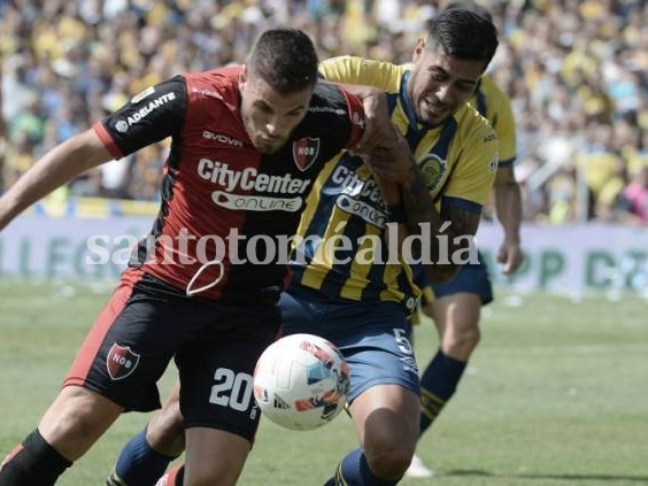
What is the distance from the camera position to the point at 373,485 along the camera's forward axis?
1395 centimetres

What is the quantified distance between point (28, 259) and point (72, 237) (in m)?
0.80

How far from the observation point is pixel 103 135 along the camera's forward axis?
12881 millimetres

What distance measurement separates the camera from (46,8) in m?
64.1

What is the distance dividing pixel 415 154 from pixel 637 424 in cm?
827

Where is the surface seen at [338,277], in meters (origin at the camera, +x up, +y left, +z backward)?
(-0.16, -0.07, -15.16)

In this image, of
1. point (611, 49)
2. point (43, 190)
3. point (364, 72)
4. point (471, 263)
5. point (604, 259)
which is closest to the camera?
point (43, 190)

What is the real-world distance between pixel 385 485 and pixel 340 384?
80 cm

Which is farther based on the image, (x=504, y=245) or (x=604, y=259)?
(x=604, y=259)

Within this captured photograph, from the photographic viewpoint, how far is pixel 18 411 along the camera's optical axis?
22631 millimetres

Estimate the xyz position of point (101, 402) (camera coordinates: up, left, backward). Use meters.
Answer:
(-0.64, 0.89, -13.08)

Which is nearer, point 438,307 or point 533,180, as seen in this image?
point 438,307

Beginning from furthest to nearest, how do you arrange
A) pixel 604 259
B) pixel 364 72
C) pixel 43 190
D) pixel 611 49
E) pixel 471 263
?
pixel 611 49
pixel 604 259
pixel 471 263
pixel 364 72
pixel 43 190

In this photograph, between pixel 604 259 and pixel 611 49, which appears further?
pixel 611 49

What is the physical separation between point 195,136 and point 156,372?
0.99m

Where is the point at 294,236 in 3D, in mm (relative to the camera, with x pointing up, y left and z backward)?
(32, 136, -15039)

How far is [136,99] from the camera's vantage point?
1302cm

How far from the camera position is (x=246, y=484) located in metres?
18.0

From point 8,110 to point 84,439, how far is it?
42.5 meters

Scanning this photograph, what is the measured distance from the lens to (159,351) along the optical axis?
13399mm

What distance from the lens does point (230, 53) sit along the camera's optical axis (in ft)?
190

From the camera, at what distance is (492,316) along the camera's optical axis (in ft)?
124

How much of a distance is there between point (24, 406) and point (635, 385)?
623 cm
